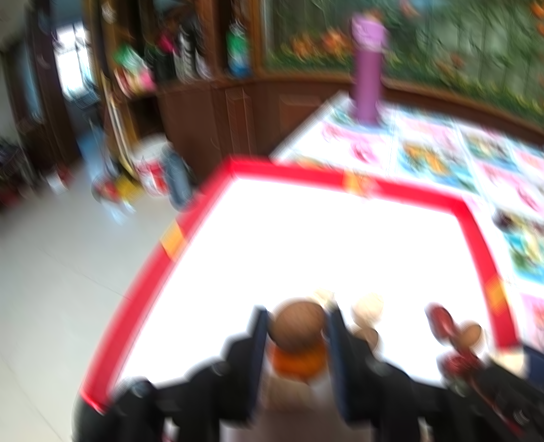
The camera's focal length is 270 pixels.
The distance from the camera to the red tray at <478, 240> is 0.6 feet.
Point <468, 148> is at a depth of 1.4 feet.
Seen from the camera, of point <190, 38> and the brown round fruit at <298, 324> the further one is point <190, 38>.
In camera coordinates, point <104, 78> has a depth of 4.6 feet.
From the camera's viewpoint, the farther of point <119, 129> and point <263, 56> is point <119, 129>.
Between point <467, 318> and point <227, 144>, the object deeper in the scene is point <227, 144>.
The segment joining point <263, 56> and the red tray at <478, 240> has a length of 4.7 feet.
